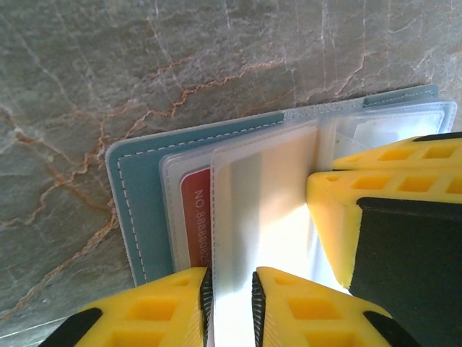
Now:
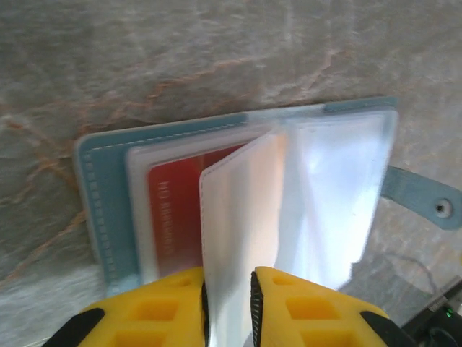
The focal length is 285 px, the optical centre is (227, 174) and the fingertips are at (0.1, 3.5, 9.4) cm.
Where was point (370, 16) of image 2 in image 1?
[407, 14]
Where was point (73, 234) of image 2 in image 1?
[89, 256]
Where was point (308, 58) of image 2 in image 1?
[341, 61]
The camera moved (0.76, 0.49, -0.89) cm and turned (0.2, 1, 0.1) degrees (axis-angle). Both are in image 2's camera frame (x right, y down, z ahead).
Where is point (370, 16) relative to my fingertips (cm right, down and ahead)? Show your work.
Match in image 1: (407, 14)
Lens distortion: small
With the camera's turn undone = (407, 14) rotated by (-0.2, -1, -0.1) degrees = (400, 17)
Shift in x = 400 − 370 = 30 px
Pixels from centre = 400 − 227 = 173 px
Depth = (focal length × move right − pixels from centre × move ahead) ÷ shift = (285 × 0.76 − 173 × (-0.89)) ÷ 30 = (216.6 − (-153.97)) ÷ 30 = 370.57 ÷ 30 = 12.4 cm
Right of the camera = (x − centre x) × depth ÷ focal length = (370 − 227) × 12.4 ÷ 285 = 6.2 cm
Down from the camera = (y − centre y) × depth ÷ focal length = (16 − 174) × 12.4 ÷ 285 = -6.9 cm
From the fingertips = (right, down, depth) − fingertips = (6.2, -6.9, 12.4) − (0.1, 3.5, 9.4) = (6.1, -10.4, 3.0) cm
Would the fingertips close on that exact spot? no
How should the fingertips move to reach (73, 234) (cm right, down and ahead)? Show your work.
Match in image 1: (89, 256)
Lens distortion: small
With the camera's turn undone = (89, 256) rotated by (-0.2, -1, -0.1) degrees = (83, 258)
Shift in y = 258 − 234 = 24 px
Pixels from centre = 258 − 174 = 84 px
Depth = (focal length × move down − pixels from centre × move ahead) ÷ shift = (285 × 0.49 − 84 × (-0.89)) ÷ 24 = (139.65 − (-74.76)) ÷ 24 = 214.41 ÷ 24 = 8.9 cm
Right of the camera = (x − centre x) × depth ÷ focal length = (73 − 227) × 8.9 ÷ 285 = -4.8 cm
Down from the camera = (y − centre y) × depth ÷ focal length = (234 − 174) × 8.9 ÷ 285 = 1.9 cm
From the fingertips = (right, down, depth) − fingertips = (-4.8, 1.9, 8.9) − (0.1, 3.5, 9.4) = (-4.9, -1.6, -0.5) cm
Would the fingertips close on that exact spot? maybe
